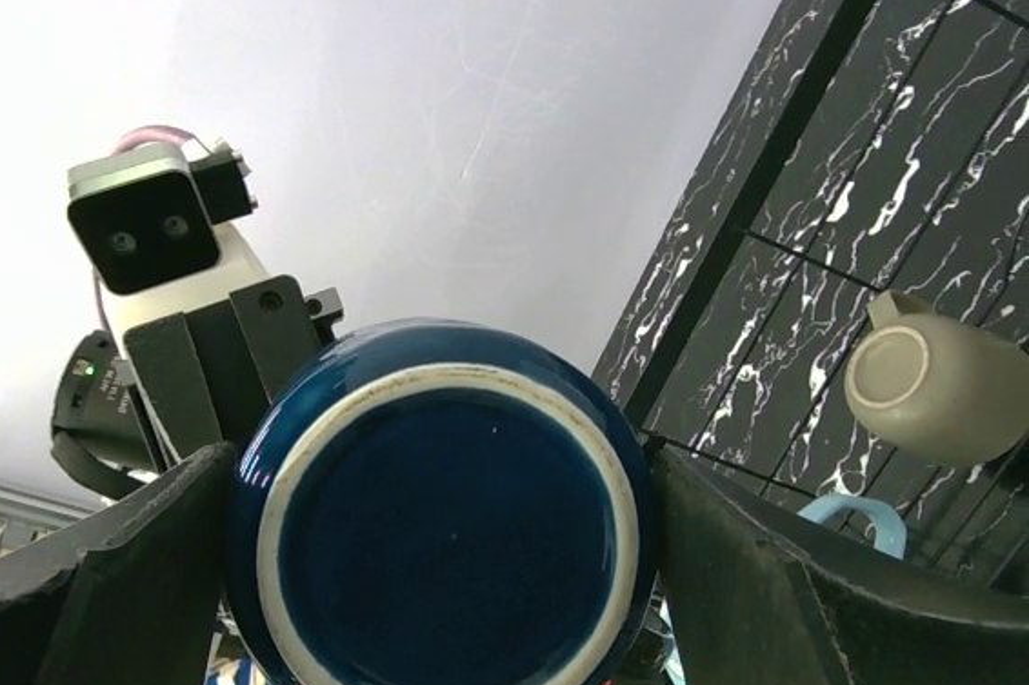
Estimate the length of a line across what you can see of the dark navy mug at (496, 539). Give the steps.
Actual size ≈ 7.5 cm
Edges: (228, 539), (655, 539)
Size in pixels = 655 - 228 = 427 px
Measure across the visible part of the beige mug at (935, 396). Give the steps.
Actual size ≈ 6.2 cm
Edges: (910, 452), (968, 325)
Size in pixels = sqrt((968 - 910)^2 + (452 - 325)^2) = 140 px
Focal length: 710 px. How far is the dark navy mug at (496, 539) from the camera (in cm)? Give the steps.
Distance = focal length * actual size / size in pixels = 710 * 7.5 / 427 = 12.5 cm
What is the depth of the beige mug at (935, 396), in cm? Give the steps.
Distance = focal length * actual size / size in pixels = 710 * 6.2 / 140 = 31.4 cm
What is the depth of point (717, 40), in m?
0.71
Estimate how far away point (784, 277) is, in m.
0.54
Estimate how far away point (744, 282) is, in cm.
58.4
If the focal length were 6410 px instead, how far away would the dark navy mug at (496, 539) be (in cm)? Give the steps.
Distance = focal length * actual size / size in pixels = 6410 * 7.5 / 427 = 112.6 cm
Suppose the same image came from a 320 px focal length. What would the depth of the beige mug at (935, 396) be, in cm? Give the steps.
Distance = focal length * actual size / size in pixels = 320 * 6.2 / 140 = 14.2 cm
